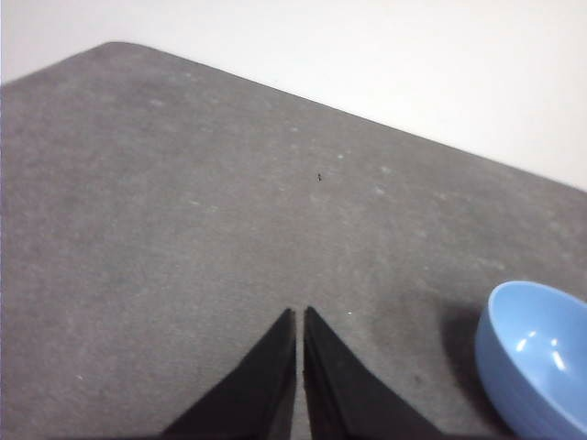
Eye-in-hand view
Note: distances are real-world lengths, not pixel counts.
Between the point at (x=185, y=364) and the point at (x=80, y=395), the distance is 2.1 inches.
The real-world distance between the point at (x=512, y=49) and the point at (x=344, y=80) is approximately 10.2 inches.
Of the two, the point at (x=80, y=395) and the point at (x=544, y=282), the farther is the point at (x=544, y=282).
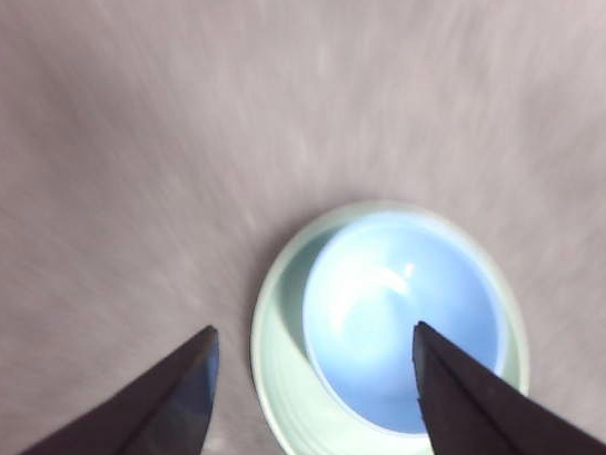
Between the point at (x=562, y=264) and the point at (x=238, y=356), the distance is 11.0 inches.
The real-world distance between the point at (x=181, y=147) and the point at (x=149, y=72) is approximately 2.5 inches.
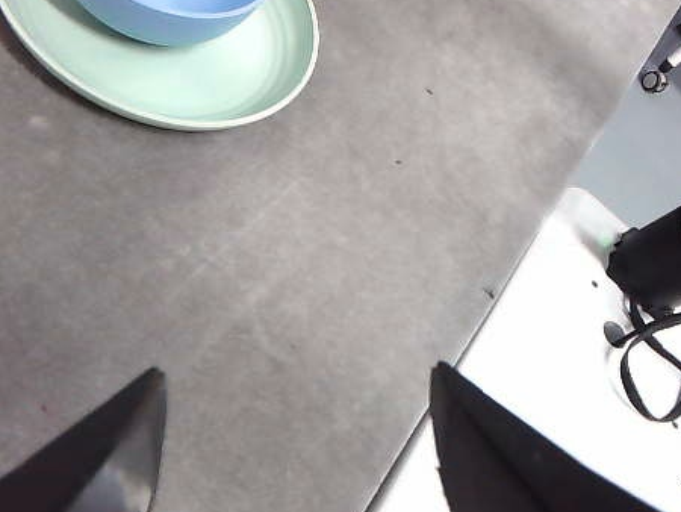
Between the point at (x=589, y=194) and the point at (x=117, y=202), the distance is 14.6 inches.
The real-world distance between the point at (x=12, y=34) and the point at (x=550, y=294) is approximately 14.7 inches.
